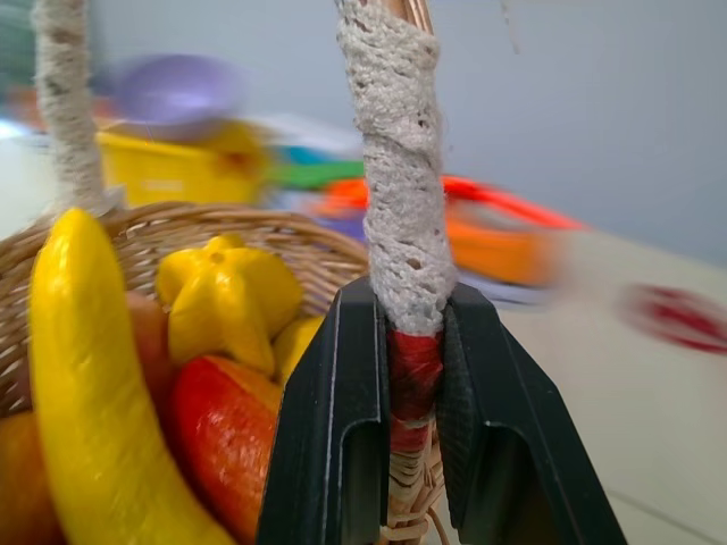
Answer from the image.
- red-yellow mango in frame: Yes.
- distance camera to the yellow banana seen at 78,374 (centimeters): 13
